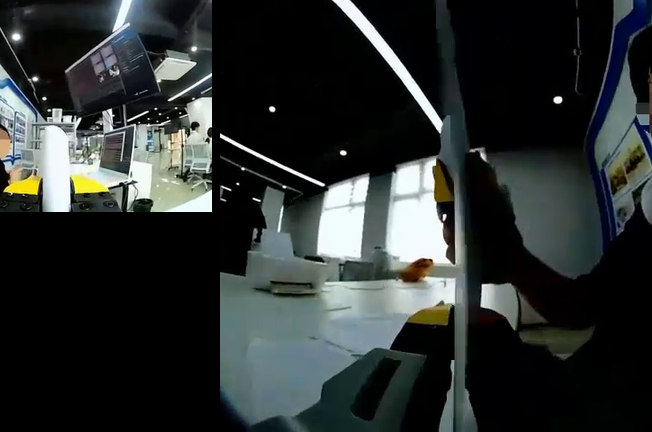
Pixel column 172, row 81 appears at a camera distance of 4.39 m.
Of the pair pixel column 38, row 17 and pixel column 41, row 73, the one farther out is pixel column 41, row 73.
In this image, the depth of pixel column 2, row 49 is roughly 2.16 m.
